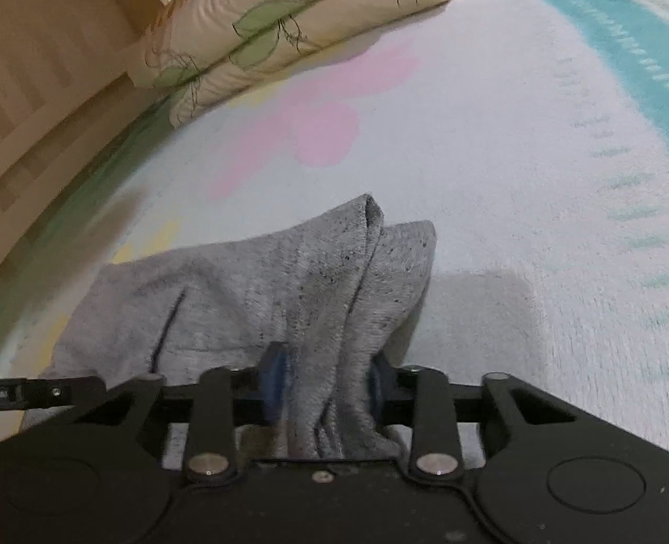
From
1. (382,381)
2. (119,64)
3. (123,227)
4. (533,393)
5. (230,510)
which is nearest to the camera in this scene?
(230,510)

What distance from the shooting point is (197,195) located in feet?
1.336

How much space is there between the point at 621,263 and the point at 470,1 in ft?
1.833

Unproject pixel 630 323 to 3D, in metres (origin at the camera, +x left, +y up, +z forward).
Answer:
(-0.111, -0.019, 0.113)

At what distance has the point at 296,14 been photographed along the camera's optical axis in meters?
0.564

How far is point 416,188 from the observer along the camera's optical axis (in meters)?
0.230

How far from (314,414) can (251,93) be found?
0.647 metres

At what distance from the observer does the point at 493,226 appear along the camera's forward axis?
0.179 metres

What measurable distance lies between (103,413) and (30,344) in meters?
0.474

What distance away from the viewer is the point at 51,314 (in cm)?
41.4

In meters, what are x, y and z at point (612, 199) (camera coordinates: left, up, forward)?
(-0.135, 0.035, 0.151)

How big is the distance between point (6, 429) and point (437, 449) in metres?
0.453

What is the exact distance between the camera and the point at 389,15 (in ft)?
1.769

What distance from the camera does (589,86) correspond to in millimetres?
213

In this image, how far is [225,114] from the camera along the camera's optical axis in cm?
61.9

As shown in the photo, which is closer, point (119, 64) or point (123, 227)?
point (123, 227)

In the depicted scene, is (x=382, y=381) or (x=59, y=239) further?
(x=59, y=239)
